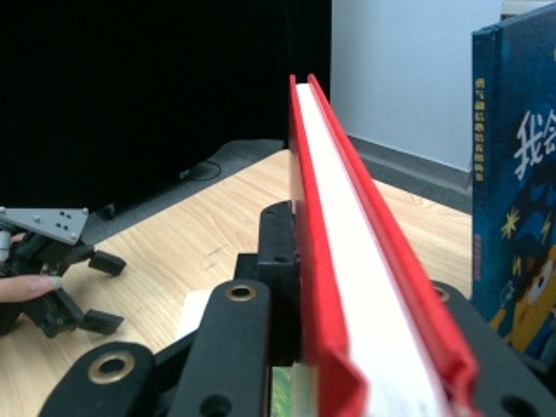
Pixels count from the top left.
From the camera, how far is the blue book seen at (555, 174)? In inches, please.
about 8.6 inches
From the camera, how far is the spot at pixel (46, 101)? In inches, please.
about 47.5 inches
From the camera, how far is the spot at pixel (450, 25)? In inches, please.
about 53.3 inches
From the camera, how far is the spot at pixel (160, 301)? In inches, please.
about 17.4 inches
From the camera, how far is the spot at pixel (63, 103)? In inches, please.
about 49.0 inches
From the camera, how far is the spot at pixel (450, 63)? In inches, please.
about 55.9 inches
